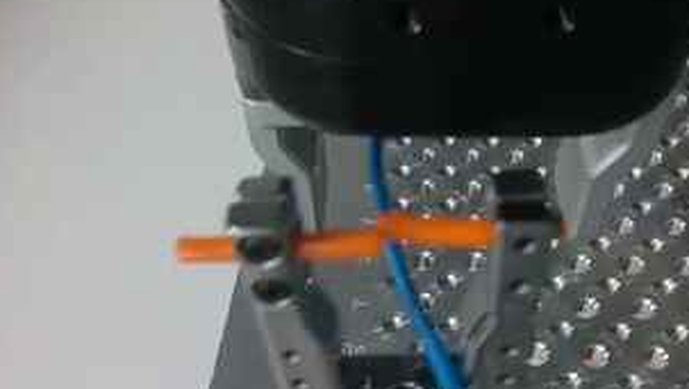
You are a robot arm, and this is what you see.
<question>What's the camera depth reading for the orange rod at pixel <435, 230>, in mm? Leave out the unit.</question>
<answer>72</answer>
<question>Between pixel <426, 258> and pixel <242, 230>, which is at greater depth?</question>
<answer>pixel <426, 258></answer>
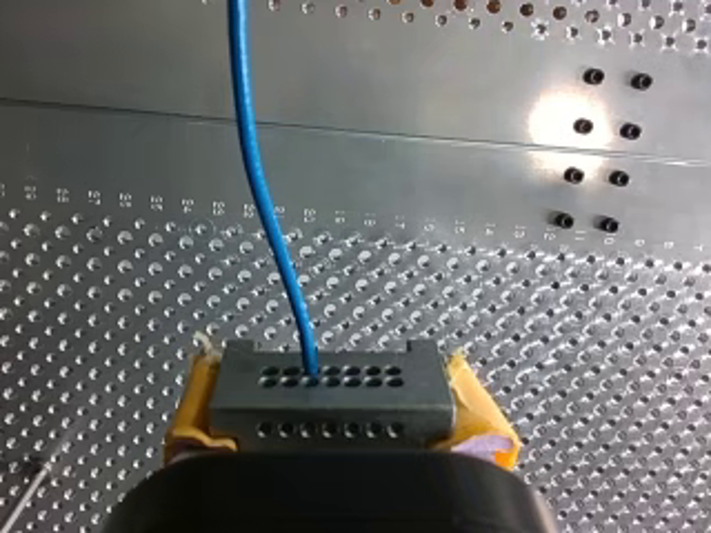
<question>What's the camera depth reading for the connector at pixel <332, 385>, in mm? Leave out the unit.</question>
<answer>112</answer>
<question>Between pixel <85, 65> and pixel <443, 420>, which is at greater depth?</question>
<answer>pixel <85, 65></answer>
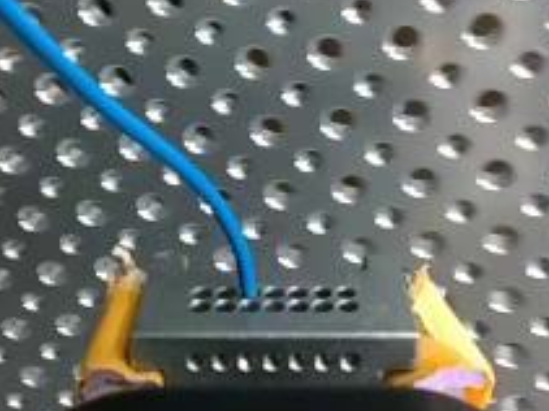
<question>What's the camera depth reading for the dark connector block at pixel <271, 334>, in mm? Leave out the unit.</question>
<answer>113</answer>
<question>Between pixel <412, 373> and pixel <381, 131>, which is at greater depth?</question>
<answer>pixel <381, 131></answer>
